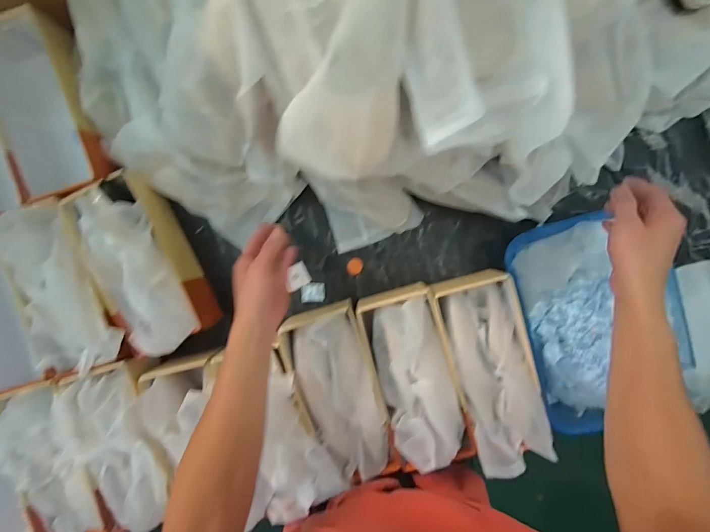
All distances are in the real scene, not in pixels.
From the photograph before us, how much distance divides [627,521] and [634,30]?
548mm

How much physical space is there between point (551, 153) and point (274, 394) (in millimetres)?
522

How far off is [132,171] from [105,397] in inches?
14.56

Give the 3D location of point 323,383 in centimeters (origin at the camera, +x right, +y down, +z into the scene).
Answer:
(-4.9, 18.8, 57.6)

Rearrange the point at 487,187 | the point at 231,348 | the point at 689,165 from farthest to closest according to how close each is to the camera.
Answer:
the point at 689,165 > the point at 487,187 > the point at 231,348

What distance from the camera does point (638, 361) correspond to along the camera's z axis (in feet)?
1.264

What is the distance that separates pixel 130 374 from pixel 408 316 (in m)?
0.460

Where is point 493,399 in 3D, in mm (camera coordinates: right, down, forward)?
(227, 218, 591)

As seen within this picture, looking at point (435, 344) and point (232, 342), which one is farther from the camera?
point (435, 344)

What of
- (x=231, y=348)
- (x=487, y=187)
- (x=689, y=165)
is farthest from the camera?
(x=689, y=165)

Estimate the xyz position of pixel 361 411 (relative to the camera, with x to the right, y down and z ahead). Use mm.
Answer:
(11, 232, 577)

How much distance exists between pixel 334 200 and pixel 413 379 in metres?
0.307

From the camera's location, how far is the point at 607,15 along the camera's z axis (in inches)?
15.85

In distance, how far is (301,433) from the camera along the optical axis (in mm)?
579

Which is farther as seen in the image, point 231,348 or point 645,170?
point 645,170

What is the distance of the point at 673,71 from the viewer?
0.497 m

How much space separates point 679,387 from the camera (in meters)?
0.366

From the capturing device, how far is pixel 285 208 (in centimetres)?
62.8

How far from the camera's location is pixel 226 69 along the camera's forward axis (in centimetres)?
40.3

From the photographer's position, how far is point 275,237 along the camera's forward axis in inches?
19.36

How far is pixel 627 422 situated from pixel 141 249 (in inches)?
25.66

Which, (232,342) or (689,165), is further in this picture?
(689,165)

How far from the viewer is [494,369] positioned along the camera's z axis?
57.4cm
